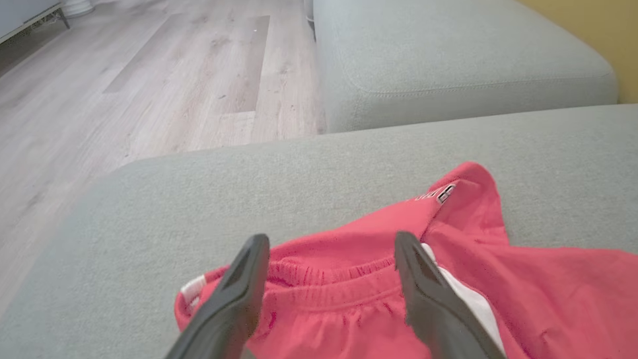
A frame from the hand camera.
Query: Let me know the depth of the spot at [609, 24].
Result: 67.8 centimetres
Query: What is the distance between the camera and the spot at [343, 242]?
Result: 25.8 centimetres
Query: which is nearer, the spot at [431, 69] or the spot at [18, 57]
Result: the spot at [431, 69]
